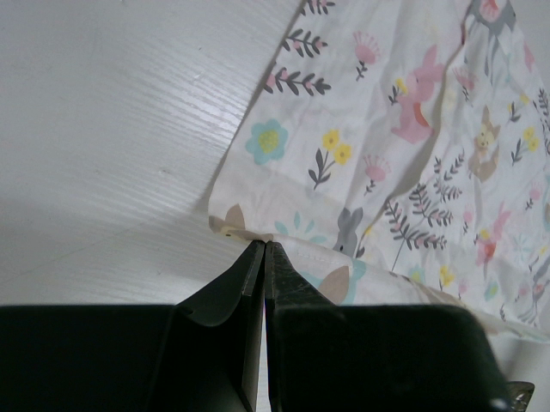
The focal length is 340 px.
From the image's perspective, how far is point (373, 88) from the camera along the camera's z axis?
231mm

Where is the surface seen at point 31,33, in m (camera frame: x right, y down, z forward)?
(-0.099, -0.072, 0.135)

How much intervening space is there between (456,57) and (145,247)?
0.27 metres

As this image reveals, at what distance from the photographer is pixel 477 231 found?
13.16 inches

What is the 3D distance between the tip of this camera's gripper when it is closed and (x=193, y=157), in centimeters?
6.7

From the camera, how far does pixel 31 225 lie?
0.15 meters

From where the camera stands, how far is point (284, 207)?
212 mm

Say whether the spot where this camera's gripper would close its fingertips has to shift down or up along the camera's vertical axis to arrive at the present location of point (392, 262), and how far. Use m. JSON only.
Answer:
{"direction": "down", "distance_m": 0.026}

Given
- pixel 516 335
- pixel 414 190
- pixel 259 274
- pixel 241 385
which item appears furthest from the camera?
pixel 516 335

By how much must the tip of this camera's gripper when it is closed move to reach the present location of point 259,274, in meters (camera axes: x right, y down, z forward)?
(0.000, 0.003, -0.045)

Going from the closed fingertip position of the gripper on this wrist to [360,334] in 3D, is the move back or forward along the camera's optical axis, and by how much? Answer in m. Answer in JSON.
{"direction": "back", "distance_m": 0.117}

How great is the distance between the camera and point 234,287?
0.09 metres

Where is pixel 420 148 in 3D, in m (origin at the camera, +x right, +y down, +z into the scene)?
(0.113, -0.049, 0.265)

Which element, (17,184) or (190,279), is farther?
(190,279)

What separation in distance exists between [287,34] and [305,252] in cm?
13.4

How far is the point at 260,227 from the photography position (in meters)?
0.20

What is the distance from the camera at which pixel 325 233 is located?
231 millimetres

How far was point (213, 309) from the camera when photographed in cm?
7.5

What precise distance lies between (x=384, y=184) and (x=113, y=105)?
0.19m

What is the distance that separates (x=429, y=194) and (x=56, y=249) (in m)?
0.26

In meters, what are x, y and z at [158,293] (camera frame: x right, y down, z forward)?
(-0.066, 0.046, 0.186)

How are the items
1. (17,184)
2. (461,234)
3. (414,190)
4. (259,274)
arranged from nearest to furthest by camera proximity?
1. (259,274)
2. (17,184)
3. (414,190)
4. (461,234)

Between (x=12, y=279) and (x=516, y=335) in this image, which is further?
(x=516, y=335)

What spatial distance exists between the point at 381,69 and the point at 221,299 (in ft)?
0.69

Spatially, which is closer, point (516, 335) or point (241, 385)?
point (241, 385)

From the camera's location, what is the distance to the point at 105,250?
16.7 cm

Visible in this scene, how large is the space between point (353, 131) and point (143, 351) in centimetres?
21.8
